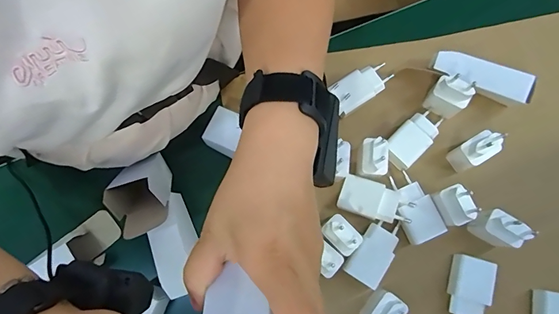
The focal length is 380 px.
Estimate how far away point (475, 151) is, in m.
0.403
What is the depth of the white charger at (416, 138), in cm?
44.5
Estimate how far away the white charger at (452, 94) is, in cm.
42.9
